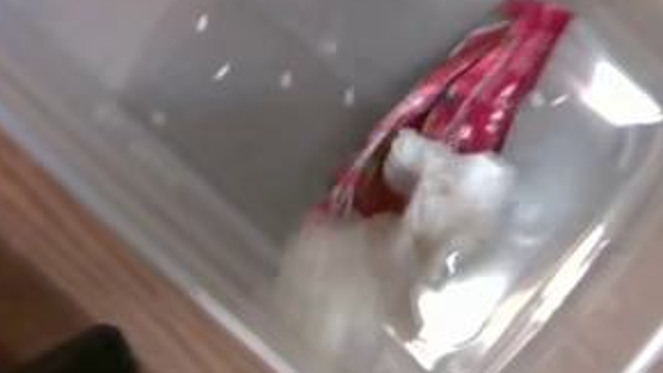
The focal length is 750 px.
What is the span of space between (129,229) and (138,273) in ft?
0.06

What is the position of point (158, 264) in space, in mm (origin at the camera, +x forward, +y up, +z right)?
(343, -32, -71)

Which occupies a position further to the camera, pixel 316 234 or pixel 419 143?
pixel 316 234

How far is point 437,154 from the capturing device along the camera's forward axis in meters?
0.29

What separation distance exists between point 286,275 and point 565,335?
0.13 meters

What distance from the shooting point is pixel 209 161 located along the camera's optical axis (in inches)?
13.33

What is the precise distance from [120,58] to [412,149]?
0.14 m

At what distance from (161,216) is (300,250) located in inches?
2.45

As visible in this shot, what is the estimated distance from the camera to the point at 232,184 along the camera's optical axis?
1.110 ft

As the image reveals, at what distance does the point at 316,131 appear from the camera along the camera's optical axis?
13.20 inches

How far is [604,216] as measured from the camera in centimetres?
33.3

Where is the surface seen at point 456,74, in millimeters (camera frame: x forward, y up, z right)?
(301, 46, 51)

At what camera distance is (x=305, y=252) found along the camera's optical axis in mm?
338

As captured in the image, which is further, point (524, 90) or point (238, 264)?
point (238, 264)

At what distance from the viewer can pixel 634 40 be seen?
1.065 ft

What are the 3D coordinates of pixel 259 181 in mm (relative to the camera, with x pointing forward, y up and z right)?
(338, 3, -30)

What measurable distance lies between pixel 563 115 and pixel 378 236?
10.2cm

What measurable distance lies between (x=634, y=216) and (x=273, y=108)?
6.81 inches

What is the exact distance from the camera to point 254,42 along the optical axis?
1.103 ft

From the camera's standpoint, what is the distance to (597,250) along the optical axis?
333 mm

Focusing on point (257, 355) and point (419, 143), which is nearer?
point (419, 143)
